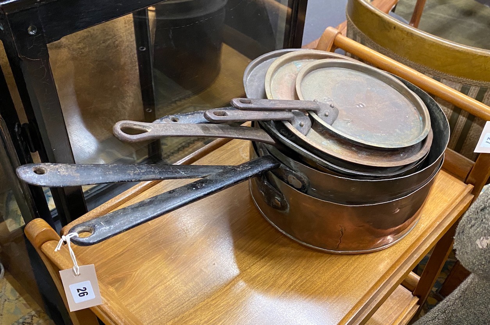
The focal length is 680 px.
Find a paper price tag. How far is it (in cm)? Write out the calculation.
Location: (81, 288)
Edges: (71, 269), (86, 307)
Size in the image = sqrt((86 - 71)**2 + (307 - 269)**2) = 41 px
Actual size ~ 4.8 cm
Distance from the camera = focal length * actual size / size in the image = 680 * 4.8 / 41 = 79.6 cm
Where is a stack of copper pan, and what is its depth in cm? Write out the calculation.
Location: (311, 151)
Edges: (38, 184), (447, 140)
Size in the image = sqrt((447 - 38)**2 + (184 - 140)**2) = 411 px
Actual size ~ 51.6 cm
Distance from the camera = focal length * actual size / size in the image = 680 * 51.6 / 411 = 85.4 cm
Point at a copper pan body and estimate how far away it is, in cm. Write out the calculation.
Location: (337, 216)
Edges: (257, 207), (415, 223)
Size in the image = sqrt((415 - 257)**2 + (223 - 207)**2) = 159 px
Actual size ~ 20.4 cm
Distance from the camera = focal length * actual size / size in the image = 680 * 20.4 / 159 = 87.2 cm
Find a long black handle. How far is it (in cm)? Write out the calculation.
Location: (107, 173)
Edges: (18, 174), (228, 167)
Size in the image = sqrt((228 - 18)**2 + (174 - 167)**2) = 210 px
Actual size ~ 23.0 cm
Distance from the camera = focal length * actual size / size in the image = 680 * 23.0 / 210 = 74.5 cm
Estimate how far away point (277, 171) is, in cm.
85.1
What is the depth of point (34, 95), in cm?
83.1
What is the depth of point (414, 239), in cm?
94.5
